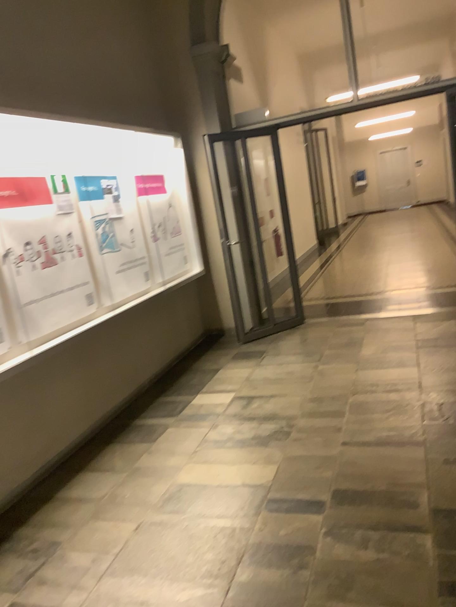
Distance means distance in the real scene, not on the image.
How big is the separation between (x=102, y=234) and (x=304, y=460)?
219 cm

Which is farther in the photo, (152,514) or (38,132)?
(38,132)

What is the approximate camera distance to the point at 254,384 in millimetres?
4035

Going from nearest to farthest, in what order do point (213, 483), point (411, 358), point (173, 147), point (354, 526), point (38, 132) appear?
1. point (354, 526)
2. point (213, 483)
3. point (38, 132)
4. point (411, 358)
5. point (173, 147)

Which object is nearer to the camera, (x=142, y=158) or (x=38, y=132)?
(x=38, y=132)

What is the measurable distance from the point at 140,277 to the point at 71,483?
1.84 meters

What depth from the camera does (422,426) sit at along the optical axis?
2896 millimetres

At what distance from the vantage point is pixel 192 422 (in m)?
3.54

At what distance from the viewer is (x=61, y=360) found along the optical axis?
131 inches

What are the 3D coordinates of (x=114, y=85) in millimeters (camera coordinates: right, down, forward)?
(-936, -1757, 4211)

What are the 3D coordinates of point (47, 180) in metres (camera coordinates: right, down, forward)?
(-1.17, -0.77, 3.32)

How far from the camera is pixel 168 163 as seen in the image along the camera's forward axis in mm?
4836

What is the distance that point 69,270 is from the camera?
3426mm

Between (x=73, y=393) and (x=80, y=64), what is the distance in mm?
2471

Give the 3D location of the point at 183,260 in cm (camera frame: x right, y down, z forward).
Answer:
(-43, -35, 495)

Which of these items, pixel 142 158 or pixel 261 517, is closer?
pixel 261 517

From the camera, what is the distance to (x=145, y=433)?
348cm

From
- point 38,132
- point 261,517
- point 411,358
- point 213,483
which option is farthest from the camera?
point 411,358

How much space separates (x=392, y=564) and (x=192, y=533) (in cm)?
89

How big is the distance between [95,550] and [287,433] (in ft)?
4.28

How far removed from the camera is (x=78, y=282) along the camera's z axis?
3518 mm

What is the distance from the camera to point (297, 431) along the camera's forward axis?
3.14 metres

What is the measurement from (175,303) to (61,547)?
2.64 metres
